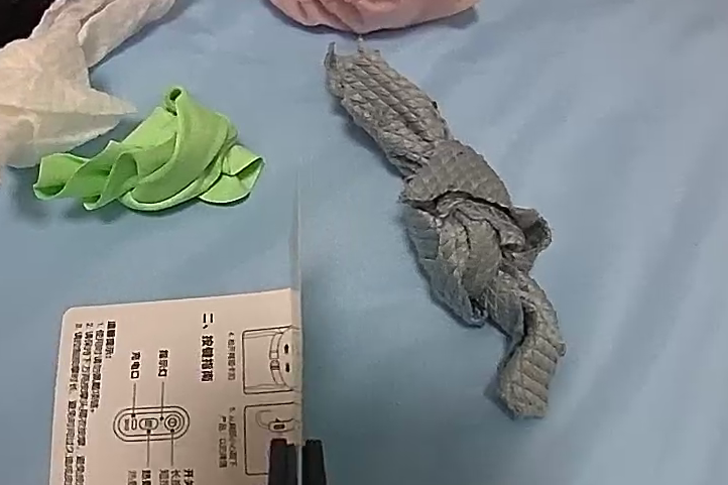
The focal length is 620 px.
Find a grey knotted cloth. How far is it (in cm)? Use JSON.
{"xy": [479, 244], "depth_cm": 16.0}
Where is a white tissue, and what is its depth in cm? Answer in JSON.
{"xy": [36, 99], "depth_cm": 17.7}
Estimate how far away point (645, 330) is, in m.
0.174
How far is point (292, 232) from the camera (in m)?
0.190
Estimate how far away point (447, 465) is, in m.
0.157
